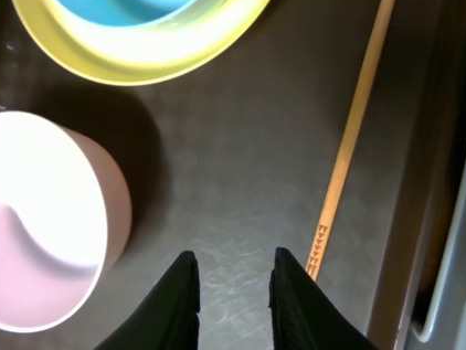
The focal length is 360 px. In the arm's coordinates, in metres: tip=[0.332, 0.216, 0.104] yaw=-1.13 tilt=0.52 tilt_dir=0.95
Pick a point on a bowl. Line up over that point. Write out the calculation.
Bowl: pixel (28, 211)
Spot straight below the gripper: (281, 215)
Offset right in the image ≈ -0.171 m
Offset up in the image ≈ -0.004 m
Image right, in the arm's axes = (cos(yaw), sin(yaw)) = (cos(-1.13), sin(-1.13)) = (0.427, -0.904)
Image up, in the arm's axes = (-sin(yaw), cos(yaw)) = (0.904, 0.427)
Move = offset right * image right + offset up * image up = -0.171 * (0.427, -0.904) + (-0.004) * (0.904, 0.427) = (-0.077, 0.153) m
New position = tip + move = (0.332, 0.216) + (-0.077, 0.153) = (0.255, 0.369) m
Distance to move = sqrt((-0.077)^2 + 0.153^2) = 0.171 m
Lined up before moving (within 0.02 m)? 0.171 >= 0.02, so no
